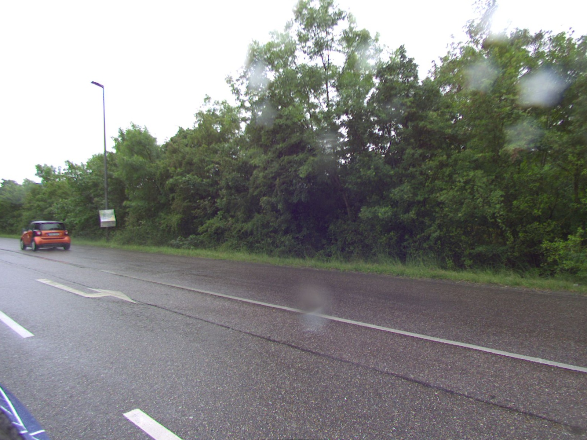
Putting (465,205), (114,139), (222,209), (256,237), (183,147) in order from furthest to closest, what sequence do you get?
1. (114,139)
2. (183,147)
3. (222,209)
4. (256,237)
5. (465,205)

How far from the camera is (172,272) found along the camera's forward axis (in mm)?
10807

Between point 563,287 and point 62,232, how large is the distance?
2013 cm

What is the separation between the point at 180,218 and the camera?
18874mm

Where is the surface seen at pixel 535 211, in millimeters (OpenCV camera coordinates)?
(5761, -189, 8635)

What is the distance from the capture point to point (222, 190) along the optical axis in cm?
1939

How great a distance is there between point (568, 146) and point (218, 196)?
15.4 m

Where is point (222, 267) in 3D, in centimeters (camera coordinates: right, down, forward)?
(-232, 149, 1196)

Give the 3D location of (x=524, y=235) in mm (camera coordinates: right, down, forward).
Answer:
(5859, 387, 9226)

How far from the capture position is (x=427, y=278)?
886 cm

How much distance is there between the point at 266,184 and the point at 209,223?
146 inches

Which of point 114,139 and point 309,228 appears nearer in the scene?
point 309,228

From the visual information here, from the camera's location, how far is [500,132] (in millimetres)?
9602

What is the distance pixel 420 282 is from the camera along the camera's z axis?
29.7 ft

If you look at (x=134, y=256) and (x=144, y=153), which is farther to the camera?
(x=144, y=153)

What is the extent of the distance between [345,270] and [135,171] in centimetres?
1519

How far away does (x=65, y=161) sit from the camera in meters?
26.2

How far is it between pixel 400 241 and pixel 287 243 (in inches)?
153

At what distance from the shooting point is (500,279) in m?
7.96

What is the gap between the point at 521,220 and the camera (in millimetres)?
9270

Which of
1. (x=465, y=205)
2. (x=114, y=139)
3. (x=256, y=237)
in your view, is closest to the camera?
(x=465, y=205)

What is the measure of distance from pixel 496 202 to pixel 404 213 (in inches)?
92.1

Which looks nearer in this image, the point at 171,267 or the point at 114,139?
the point at 171,267
